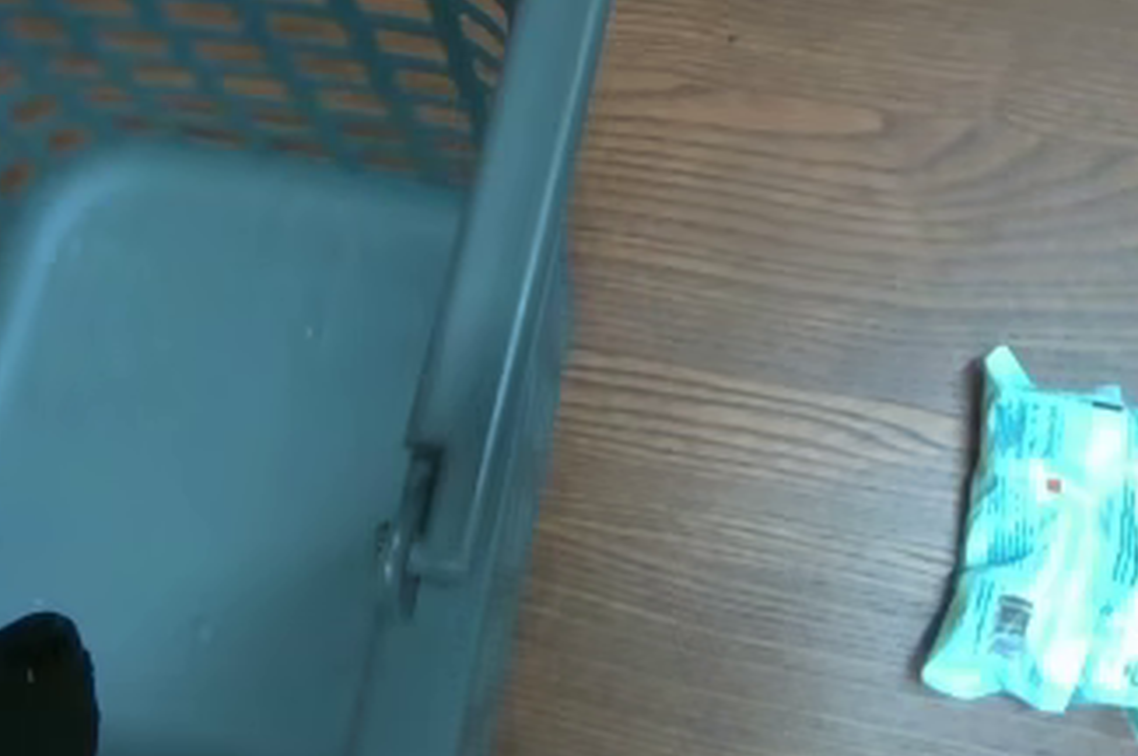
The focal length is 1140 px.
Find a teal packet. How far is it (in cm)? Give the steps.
Location: (1048, 628)
Opposite edges: (1036, 705), (1100, 389)
Apparent size = √((1100 - 1036)² + (705 - 389)²) = 322 px
True size ≈ 11.4 cm
Depth = focal length × true size / apparent size = 1140 × 11.4 / 322 = 40.4 cm
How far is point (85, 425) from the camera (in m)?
0.44
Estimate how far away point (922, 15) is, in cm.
49.3
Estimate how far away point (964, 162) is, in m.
0.47
